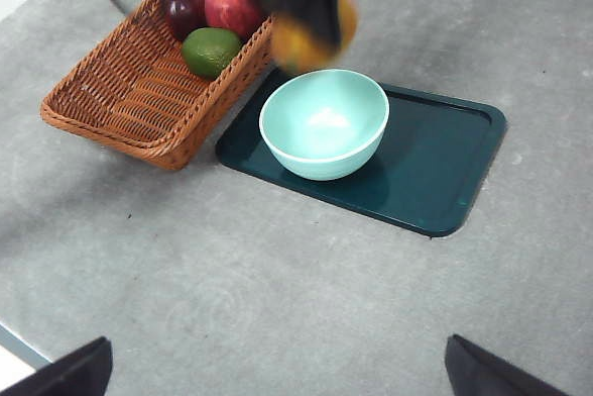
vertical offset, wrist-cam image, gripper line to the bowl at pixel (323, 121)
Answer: 1.7 cm up.
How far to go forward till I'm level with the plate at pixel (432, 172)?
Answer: 32.1 cm.
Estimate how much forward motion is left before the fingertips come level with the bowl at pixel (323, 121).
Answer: 38.0 cm.
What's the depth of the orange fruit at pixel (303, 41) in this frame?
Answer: 31.4 cm.
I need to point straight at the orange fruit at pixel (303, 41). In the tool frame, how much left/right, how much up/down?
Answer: 1.6 cm right, 8.6 cm up.
